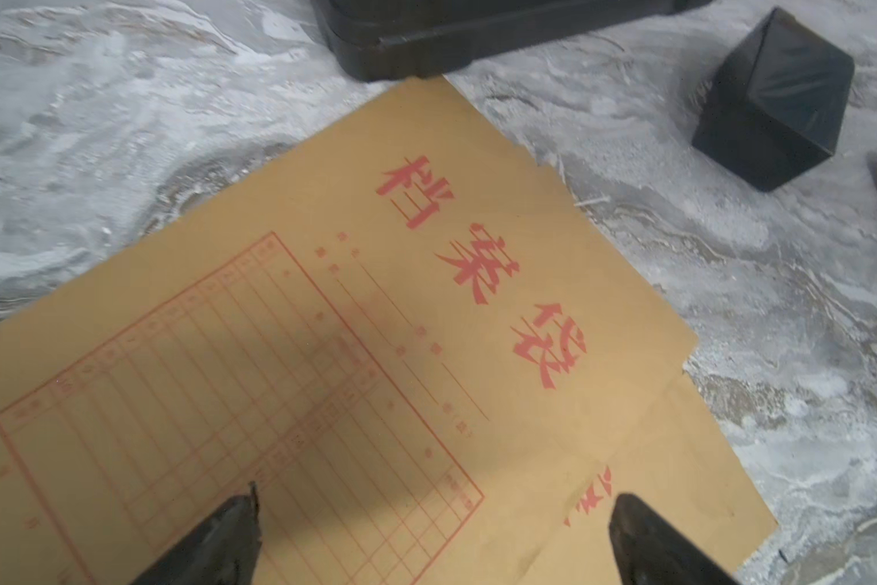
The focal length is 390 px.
the file bag @ [309, 332] lateral side relative to the gripper	Left.
fingers to the file bag @ [309, 332] forward along the gripper's pointing direction	4.2 in.
